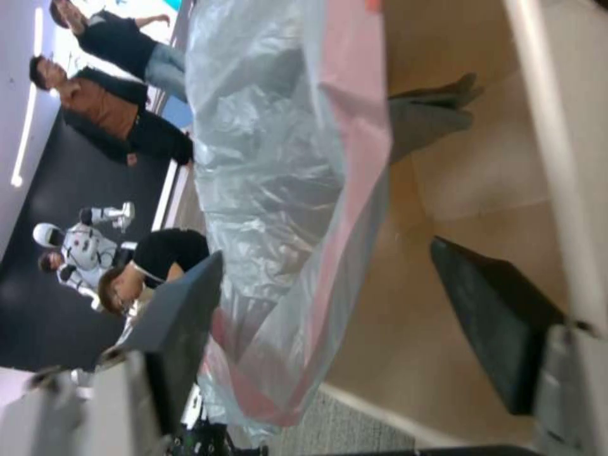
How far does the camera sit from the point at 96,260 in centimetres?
239.9

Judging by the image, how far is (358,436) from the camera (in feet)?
2.473
